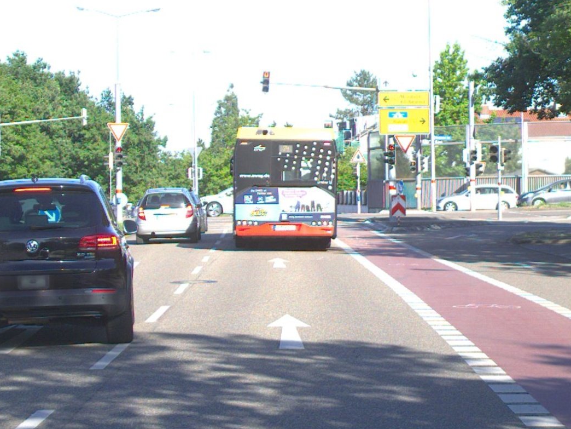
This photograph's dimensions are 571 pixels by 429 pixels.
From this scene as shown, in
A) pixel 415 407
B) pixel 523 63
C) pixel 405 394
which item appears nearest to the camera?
pixel 415 407

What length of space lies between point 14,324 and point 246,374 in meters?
2.92

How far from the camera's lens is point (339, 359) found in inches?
671

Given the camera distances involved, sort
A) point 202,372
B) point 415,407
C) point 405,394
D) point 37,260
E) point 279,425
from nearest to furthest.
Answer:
point 279,425, point 415,407, point 405,394, point 202,372, point 37,260

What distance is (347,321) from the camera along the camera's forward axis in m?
21.6

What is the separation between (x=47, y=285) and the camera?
688 inches

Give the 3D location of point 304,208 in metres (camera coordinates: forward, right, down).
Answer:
(45.54, 0.46, -0.15)

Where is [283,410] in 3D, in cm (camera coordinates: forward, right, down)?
(1318, -2, 136)

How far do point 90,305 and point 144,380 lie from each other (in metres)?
2.39

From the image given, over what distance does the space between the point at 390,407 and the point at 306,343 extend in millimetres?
5292

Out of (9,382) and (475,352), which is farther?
(475,352)

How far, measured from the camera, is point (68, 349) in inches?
725

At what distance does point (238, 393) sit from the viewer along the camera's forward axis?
14.3 meters

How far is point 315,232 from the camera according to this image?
45.5m

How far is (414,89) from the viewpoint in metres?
73.5

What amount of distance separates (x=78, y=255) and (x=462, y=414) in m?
5.56

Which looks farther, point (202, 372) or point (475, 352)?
point (475, 352)

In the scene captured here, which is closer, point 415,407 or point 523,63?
point 415,407

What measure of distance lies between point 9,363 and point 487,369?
4.33 metres

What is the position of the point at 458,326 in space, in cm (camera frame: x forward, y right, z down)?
(2072, 191, 123)

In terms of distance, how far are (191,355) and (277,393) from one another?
124 inches

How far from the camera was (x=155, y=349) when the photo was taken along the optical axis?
59.3 feet

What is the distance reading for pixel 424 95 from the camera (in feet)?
241
